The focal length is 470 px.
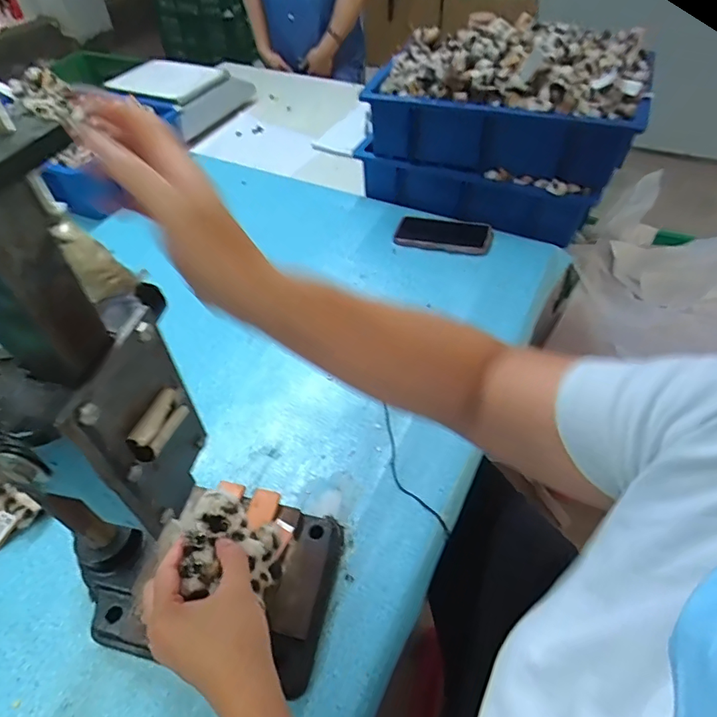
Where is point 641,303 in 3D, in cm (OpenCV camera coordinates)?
(53.5, -10.4, 91.3)

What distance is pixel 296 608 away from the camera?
1.422 ft

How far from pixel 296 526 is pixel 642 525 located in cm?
32.3

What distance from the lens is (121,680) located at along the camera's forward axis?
0.433 meters

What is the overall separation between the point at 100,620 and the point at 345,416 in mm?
336

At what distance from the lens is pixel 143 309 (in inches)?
9.93

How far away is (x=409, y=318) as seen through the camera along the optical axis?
380 mm

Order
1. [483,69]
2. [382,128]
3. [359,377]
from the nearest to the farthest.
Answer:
[359,377]
[483,69]
[382,128]

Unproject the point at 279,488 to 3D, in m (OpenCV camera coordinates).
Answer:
(-0.094, 0.153, 0.559)

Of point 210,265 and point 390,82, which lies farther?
point 390,82

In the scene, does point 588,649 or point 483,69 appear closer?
point 588,649

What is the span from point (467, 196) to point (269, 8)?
3.675 feet

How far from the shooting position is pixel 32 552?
20.02 inches

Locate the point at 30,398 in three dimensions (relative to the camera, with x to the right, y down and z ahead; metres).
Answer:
(-0.150, 0.018, 0.213)

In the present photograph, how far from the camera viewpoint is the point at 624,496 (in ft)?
0.977

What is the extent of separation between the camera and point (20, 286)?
178 mm

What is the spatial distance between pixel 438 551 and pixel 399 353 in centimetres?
25.6

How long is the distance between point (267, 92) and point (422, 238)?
838 mm

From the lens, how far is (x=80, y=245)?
304 millimetres

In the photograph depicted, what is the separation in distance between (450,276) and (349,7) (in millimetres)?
1106

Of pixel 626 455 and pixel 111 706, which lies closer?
pixel 626 455

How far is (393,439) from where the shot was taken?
0.593m

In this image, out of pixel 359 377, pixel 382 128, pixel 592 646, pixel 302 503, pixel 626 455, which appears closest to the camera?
pixel 592 646
